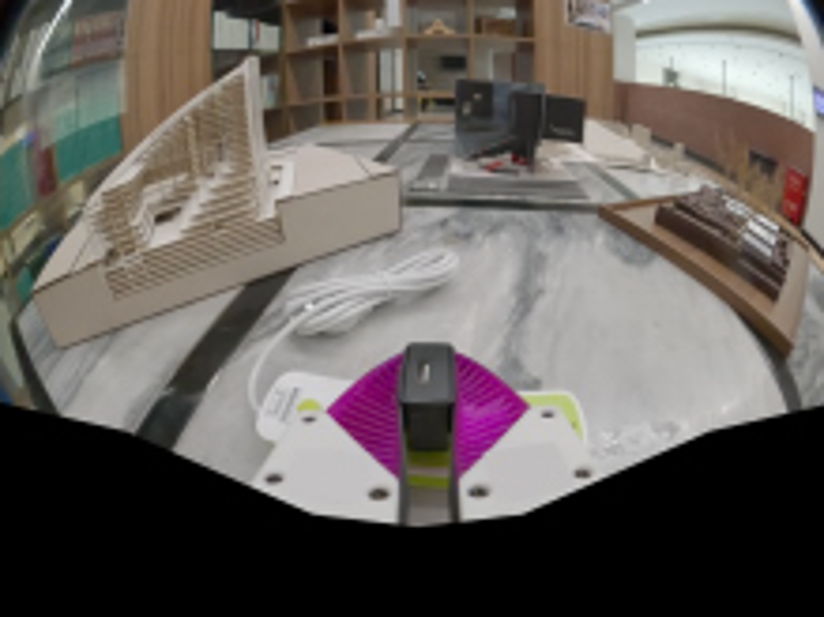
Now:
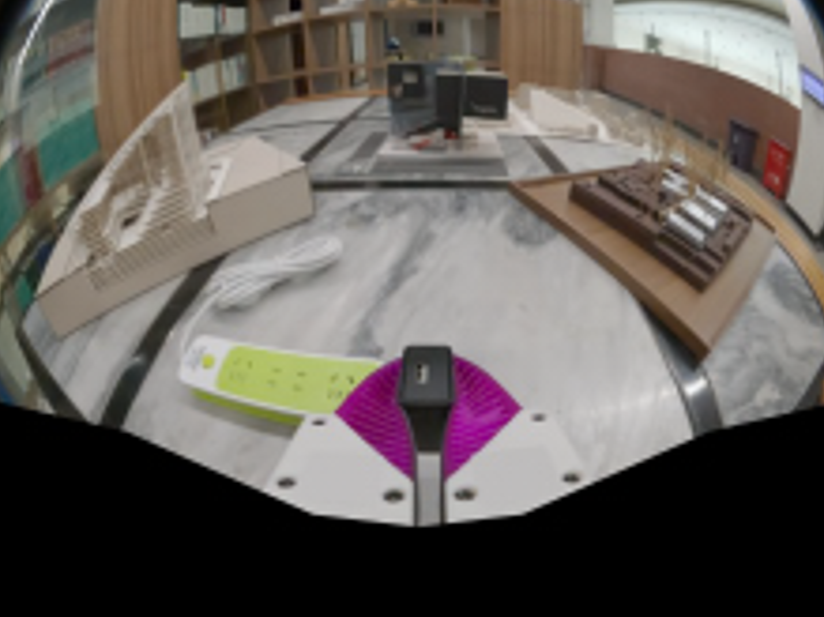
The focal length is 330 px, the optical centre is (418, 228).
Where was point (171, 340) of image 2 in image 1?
[226, 373]
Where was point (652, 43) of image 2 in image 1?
[671, 77]
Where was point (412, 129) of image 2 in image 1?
[477, 152]
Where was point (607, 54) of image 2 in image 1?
[629, 89]
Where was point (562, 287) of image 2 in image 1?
[680, 304]
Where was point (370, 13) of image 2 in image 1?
[407, 40]
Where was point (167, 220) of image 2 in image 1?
[222, 216]
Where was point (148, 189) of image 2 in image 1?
[193, 181]
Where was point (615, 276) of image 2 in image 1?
[713, 291]
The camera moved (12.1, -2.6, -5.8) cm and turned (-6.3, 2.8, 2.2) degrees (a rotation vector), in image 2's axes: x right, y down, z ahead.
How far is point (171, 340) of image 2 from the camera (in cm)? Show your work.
In image 1: (226, 373)
Lens distortion: too large to triangulate
Depth ~ 28.8 cm
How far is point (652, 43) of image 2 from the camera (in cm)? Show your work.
In image 1: (671, 77)
Lens distortion: too large to triangulate
Depth ~ 475.1 cm
